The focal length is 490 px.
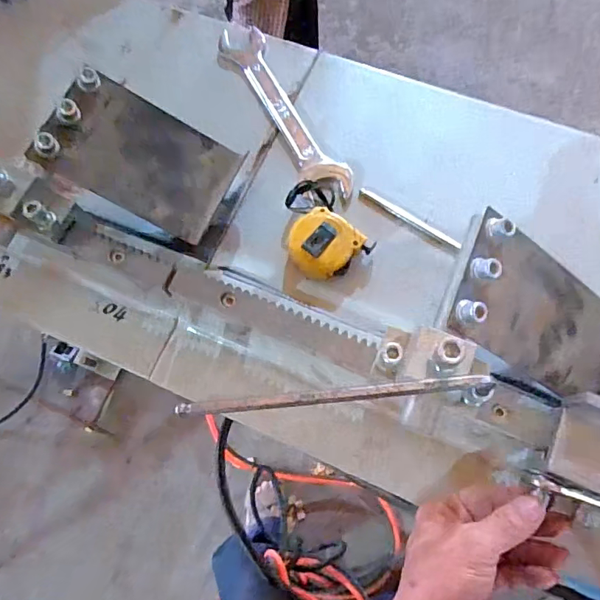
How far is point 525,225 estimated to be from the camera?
0.47 m

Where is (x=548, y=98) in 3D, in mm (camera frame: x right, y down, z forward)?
(768, -624, 1521)

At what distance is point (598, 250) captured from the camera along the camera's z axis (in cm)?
46.0

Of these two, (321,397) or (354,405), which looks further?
(354,405)

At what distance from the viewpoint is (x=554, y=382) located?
0.39 metres

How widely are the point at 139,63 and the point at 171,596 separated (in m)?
1.13

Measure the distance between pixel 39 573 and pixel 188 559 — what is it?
36.5cm

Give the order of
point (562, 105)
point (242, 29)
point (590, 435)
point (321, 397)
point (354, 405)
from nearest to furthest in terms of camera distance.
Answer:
point (321, 397), point (590, 435), point (354, 405), point (242, 29), point (562, 105)

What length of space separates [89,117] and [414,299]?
0.33m

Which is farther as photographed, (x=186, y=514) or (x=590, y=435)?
(x=186, y=514)

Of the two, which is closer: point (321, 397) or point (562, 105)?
point (321, 397)

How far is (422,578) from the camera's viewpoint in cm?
32.0

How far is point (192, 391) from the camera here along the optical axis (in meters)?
0.44

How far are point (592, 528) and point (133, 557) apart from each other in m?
1.12

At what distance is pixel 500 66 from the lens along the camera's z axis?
157.6 cm

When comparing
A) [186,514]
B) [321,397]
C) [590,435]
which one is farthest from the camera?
[186,514]

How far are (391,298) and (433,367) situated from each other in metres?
0.14

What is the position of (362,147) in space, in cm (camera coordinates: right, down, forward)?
(6.4, -15.8, 50.7)

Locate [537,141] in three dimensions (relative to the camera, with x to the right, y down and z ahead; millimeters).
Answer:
(240, -159, 495)

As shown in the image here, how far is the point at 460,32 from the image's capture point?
1607 millimetres

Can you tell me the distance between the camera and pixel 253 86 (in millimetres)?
529

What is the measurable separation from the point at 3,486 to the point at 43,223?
1.15 meters

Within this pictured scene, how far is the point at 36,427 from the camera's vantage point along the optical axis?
1.27 meters
